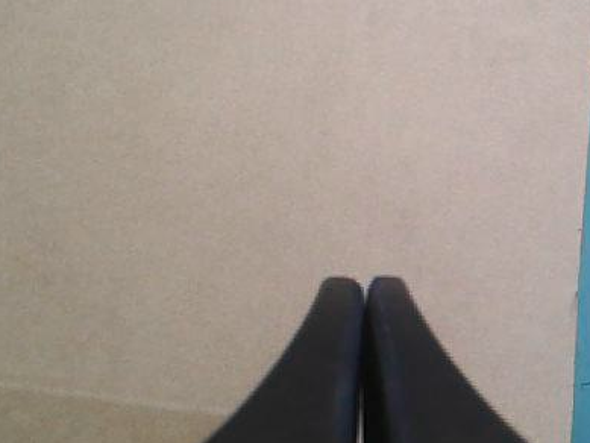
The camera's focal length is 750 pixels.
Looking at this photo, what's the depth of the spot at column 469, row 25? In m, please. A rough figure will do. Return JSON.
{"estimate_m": 0.31}
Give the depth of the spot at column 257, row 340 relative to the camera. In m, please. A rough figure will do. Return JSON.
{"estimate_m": 0.30}
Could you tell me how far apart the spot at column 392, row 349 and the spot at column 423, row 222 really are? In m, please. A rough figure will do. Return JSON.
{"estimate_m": 0.21}
